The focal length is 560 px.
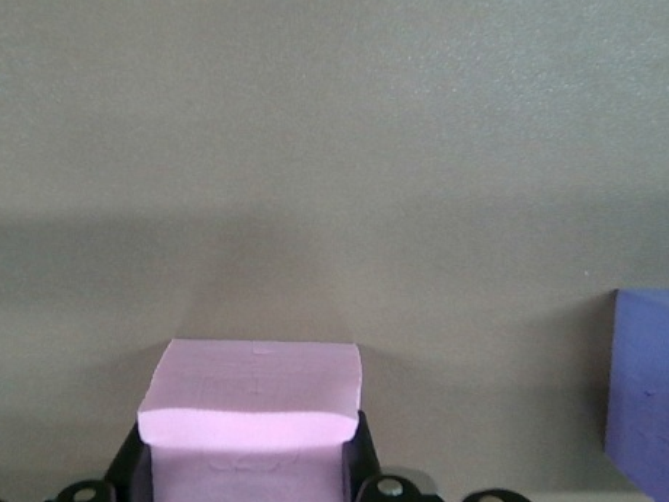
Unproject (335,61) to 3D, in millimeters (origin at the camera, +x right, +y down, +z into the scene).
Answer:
(0, -60, 176)

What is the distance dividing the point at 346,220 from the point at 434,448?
86mm

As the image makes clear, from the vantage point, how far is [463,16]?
0.18 meters

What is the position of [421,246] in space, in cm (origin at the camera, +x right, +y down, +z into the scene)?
(2.8, -0.2, 18.8)

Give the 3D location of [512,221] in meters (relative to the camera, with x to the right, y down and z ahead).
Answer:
(0.058, -0.010, 0.188)

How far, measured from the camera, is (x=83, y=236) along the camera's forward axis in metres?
0.18

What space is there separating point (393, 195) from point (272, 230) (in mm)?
41

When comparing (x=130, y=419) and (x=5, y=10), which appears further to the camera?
(x=130, y=419)

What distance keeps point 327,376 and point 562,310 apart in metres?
0.09

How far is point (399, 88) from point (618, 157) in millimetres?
75

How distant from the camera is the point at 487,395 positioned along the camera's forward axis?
7.77 inches

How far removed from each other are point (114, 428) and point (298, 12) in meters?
0.15

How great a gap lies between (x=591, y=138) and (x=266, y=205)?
0.11 meters

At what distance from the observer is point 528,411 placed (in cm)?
19.9

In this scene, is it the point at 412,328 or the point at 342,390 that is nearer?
the point at 342,390

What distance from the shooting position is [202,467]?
13.6 centimetres

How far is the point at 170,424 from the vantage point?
134mm

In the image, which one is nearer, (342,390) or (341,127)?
(342,390)

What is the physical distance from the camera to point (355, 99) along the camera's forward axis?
17.8 cm

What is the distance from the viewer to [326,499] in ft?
0.45

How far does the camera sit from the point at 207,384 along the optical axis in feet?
0.49
